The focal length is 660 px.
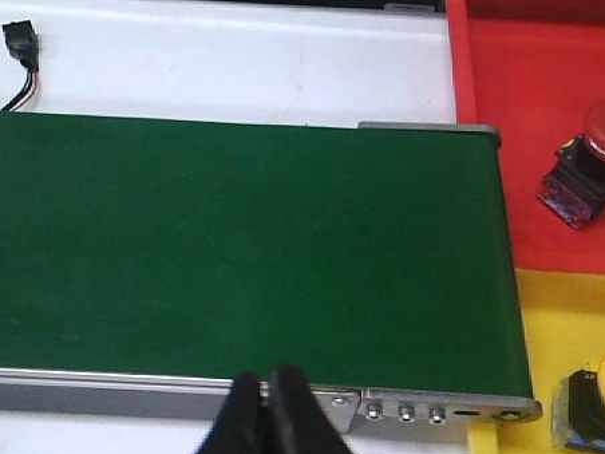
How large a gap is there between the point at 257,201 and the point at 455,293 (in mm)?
109

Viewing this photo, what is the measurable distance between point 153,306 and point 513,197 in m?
0.245

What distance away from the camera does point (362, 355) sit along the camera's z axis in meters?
0.305

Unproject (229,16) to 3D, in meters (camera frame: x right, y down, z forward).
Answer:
(-0.056, -0.162, 0.510)

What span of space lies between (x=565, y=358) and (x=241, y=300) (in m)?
0.190

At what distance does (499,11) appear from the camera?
19.93 inches

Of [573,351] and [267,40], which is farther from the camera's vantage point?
[267,40]

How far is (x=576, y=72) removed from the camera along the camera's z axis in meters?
0.491

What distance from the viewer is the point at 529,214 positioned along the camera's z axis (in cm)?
42.6

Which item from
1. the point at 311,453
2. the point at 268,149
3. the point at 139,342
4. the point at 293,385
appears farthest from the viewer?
the point at 268,149

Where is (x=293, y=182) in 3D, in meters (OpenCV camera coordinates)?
(-0.005, -0.023, 0.351)

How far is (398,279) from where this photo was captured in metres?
0.326

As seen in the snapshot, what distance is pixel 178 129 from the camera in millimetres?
364

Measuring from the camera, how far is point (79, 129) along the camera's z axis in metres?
0.360

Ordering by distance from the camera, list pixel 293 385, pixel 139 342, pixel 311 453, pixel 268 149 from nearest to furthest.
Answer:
pixel 311 453, pixel 293 385, pixel 139 342, pixel 268 149

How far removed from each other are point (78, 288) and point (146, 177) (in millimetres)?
71

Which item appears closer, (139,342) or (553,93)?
(139,342)

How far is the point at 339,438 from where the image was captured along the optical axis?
88 mm

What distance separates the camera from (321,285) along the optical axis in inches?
12.67

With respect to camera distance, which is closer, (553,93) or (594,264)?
(594,264)

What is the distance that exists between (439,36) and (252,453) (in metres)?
0.470

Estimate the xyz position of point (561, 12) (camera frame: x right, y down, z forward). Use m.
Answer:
(0.189, -0.157, 0.504)

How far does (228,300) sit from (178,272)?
0.029 m
